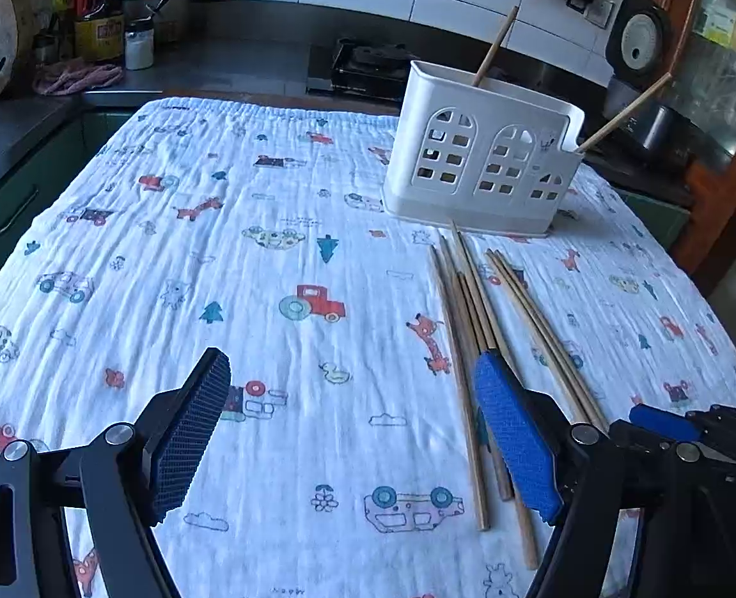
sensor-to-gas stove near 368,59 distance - 29.9 inches
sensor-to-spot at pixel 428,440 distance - 8.7 inches
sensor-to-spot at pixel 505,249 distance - 14.6 inches
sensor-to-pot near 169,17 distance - 27.0 inches
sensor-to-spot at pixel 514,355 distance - 11.0 inches
